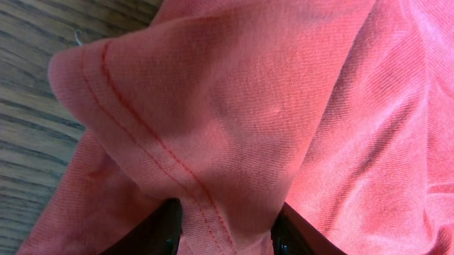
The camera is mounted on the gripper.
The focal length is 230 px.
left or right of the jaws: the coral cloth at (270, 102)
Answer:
Right.
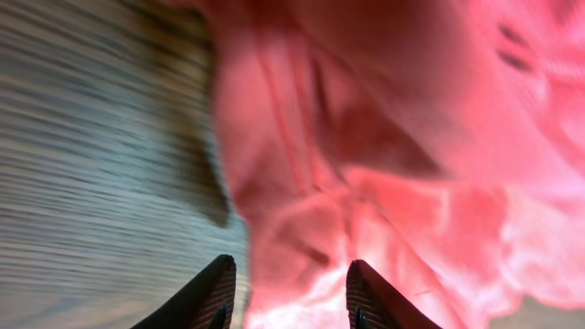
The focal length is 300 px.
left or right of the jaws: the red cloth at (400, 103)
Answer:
Right.
